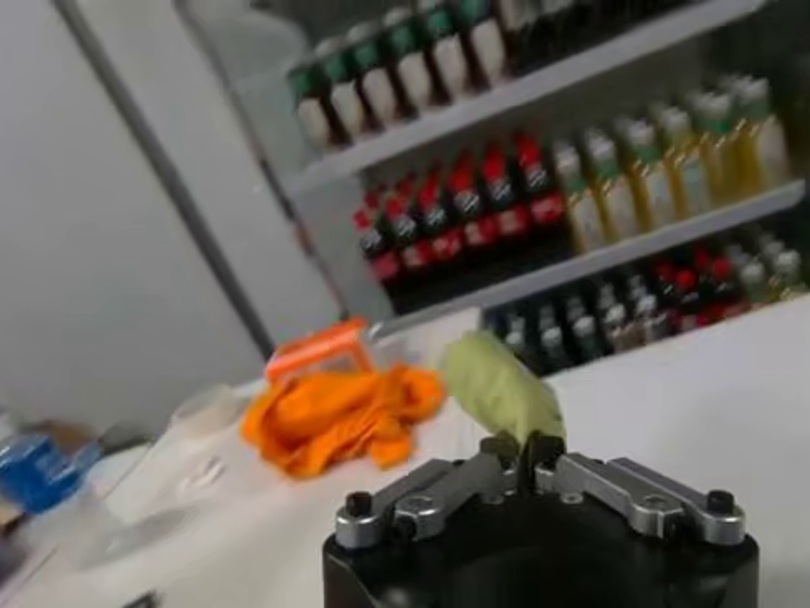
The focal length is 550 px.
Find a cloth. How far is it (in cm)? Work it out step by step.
Location: (328, 417)
Edge pixels: (244, 434), (438, 407)
Apparent size = √((438 - 244)² + (434 - 407)²) = 196 px
True size ≈ 23.9 cm
Distance = focal length · true size / apparent size = 550 · 23.9 / 196 = 67.1 cm
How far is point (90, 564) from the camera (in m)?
0.660
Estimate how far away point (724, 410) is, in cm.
48.9
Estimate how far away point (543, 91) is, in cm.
98.1
